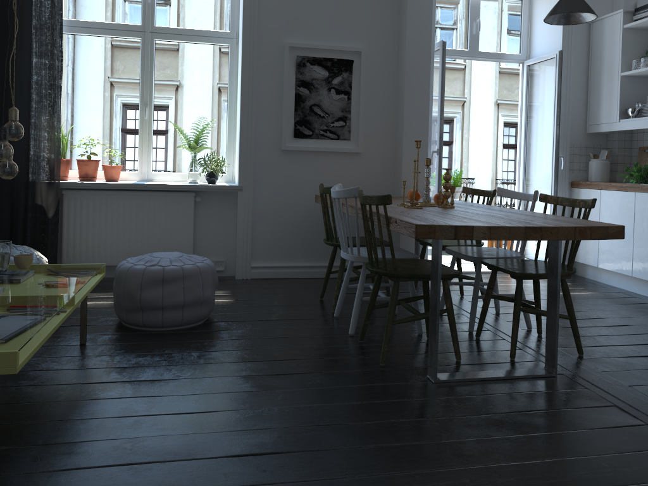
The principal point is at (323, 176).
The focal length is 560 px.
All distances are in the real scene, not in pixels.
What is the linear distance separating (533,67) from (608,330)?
1527 cm

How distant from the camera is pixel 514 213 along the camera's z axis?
3.13 metres

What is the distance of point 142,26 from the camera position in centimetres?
484

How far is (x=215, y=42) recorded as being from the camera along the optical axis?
4975mm

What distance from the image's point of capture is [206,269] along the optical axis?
10.8 feet

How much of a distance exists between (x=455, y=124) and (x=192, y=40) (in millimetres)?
10008

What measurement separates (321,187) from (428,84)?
1.54 meters

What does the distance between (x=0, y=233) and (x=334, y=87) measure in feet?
9.18

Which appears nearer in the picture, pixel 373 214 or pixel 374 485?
pixel 374 485

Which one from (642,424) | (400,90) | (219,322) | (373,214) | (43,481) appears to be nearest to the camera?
(43,481)

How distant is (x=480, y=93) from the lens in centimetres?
1391

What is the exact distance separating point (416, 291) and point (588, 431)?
225 cm

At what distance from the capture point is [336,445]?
6.23ft

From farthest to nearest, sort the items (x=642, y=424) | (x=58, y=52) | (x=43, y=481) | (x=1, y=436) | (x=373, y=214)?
(x=58, y=52) > (x=373, y=214) > (x=642, y=424) > (x=1, y=436) > (x=43, y=481)

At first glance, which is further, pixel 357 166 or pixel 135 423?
pixel 357 166

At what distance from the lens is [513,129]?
47.1 ft

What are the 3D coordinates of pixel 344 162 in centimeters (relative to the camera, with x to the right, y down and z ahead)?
(18, -12, 476)

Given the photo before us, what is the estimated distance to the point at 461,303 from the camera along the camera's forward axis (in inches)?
155

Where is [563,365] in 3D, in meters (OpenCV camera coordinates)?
(1.18, 0.93, 2.74)

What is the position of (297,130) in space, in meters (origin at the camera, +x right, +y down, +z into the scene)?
(-0.22, -0.38, 4.66)

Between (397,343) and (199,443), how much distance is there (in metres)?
1.41

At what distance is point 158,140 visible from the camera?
193 inches

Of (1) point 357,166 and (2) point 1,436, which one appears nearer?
(2) point 1,436
